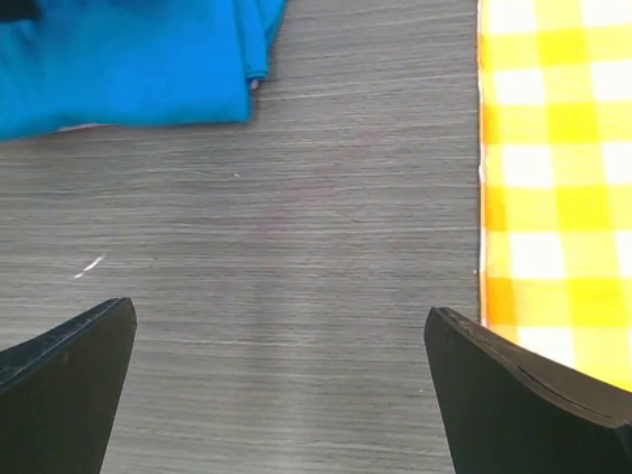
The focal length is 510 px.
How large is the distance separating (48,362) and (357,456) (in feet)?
0.660

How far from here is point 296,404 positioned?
272 mm

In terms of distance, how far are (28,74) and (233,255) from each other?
6.72 inches

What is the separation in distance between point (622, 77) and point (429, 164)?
114 mm

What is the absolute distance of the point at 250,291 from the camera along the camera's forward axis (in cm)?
29.6

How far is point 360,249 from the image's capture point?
29.3 cm

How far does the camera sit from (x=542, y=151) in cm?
28.8

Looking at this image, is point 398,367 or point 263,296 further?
point 263,296

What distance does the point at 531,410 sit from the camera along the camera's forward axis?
88mm

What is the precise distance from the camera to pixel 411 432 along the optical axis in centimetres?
25.9

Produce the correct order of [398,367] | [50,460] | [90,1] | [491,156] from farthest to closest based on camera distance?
1. [90,1]
2. [491,156]
3. [398,367]
4. [50,460]

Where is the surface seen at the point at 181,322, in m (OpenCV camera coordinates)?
(-0.080, 0.051, 0.296)

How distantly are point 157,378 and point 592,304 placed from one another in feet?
0.777

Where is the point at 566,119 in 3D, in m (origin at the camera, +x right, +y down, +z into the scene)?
(0.138, -0.065, 0.292)

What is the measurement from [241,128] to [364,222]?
0.103m

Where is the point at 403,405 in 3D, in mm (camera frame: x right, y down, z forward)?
(45, 88, 264)

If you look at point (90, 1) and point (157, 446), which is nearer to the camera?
point (157, 446)

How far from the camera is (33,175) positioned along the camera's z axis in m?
0.346

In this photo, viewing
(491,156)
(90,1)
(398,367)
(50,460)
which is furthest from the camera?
(90,1)

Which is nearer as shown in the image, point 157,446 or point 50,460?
point 50,460

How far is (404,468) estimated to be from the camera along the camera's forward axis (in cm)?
25.5

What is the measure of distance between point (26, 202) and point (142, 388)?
158 millimetres

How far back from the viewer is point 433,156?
0.995 ft
